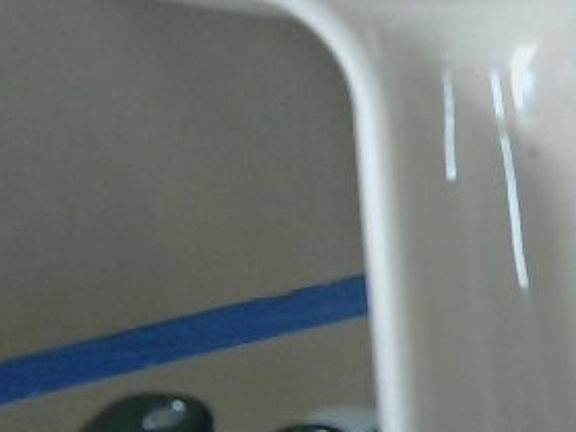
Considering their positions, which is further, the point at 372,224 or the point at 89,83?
the point at 89,83

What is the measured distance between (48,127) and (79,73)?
0.014m

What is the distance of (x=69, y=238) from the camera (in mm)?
229

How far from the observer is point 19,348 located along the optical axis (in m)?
0.235

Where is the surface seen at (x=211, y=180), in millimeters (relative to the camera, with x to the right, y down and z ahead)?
(-17, -8, 224)

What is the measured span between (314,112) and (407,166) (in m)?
0.098

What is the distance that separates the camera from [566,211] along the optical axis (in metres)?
0.123

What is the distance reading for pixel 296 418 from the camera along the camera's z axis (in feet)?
0.765

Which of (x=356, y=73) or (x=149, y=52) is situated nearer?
(x=356, y=73)

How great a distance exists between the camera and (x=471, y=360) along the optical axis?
4.71 inches

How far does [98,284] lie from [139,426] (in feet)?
0.393

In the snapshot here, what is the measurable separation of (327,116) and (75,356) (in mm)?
80

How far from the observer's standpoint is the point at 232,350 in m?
0.232

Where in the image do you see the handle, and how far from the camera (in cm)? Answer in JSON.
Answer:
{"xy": [521, 331], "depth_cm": 12.2}

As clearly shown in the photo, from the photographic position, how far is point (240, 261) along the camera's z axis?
0.747 feet

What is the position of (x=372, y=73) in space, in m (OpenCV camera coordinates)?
(0.011, -0.019, 0.126)

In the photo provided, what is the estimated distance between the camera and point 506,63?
0.130 metres
